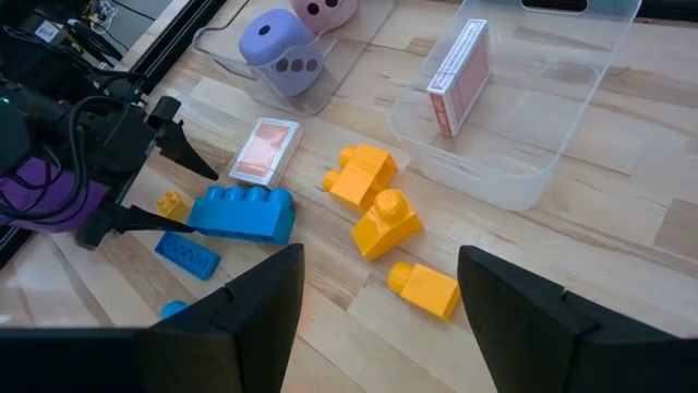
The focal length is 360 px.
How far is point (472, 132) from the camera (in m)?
0.37
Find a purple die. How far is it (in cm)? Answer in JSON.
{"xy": [279, 49], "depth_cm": 42.5}
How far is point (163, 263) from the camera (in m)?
0.45
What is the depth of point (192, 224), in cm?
41.6
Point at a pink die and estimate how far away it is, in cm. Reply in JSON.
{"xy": [328, 20], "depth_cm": 50.0}
